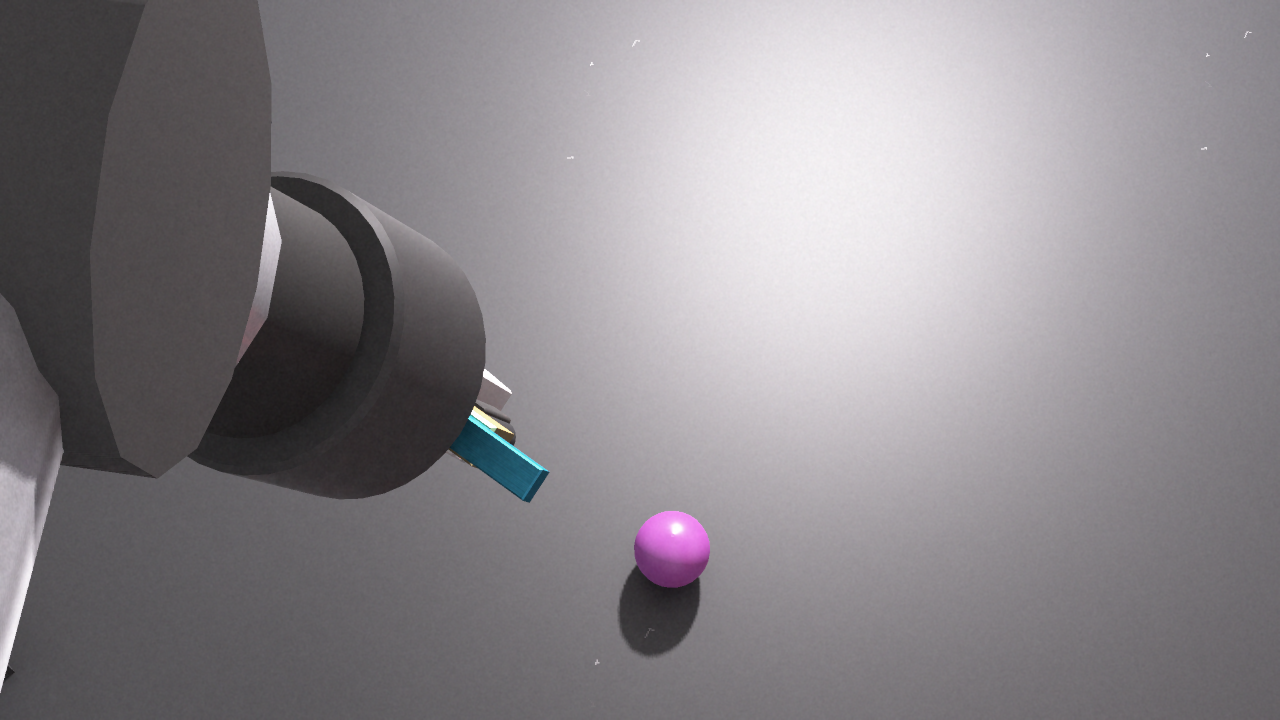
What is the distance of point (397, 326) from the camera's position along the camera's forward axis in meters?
0.45

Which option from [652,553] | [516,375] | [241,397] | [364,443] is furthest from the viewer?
[516,375]

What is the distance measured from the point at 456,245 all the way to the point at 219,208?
0.40m

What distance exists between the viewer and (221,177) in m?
0.35

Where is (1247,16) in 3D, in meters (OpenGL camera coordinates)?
(0.271, 0.153, -0.801)

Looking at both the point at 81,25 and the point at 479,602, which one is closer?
the point at 81,25

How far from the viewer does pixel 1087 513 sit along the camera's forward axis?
693mm

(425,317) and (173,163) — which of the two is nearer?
(173,163)

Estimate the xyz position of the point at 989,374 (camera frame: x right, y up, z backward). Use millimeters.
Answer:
(140, -6, -720)

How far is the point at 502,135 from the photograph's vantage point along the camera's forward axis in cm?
77.1

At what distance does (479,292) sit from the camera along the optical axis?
0.74m

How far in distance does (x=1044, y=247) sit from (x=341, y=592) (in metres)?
0.32

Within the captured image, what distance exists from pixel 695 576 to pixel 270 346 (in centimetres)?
28.7

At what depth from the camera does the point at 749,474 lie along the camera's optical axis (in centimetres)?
70.0

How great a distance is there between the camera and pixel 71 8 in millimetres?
297

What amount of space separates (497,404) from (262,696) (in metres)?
0.18

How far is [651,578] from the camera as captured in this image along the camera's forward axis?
0.66 metres
